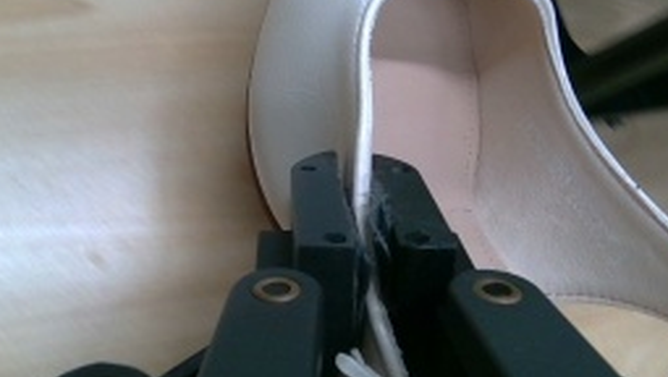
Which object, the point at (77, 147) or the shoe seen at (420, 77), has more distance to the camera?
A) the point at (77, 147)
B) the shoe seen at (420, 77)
B
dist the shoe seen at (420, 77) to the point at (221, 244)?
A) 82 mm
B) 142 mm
A
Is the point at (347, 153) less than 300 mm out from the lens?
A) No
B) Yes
B
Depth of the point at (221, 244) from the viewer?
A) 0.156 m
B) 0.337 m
A
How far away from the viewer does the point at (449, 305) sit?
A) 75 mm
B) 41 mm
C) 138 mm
A
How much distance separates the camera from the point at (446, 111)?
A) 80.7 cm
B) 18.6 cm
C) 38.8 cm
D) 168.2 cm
B
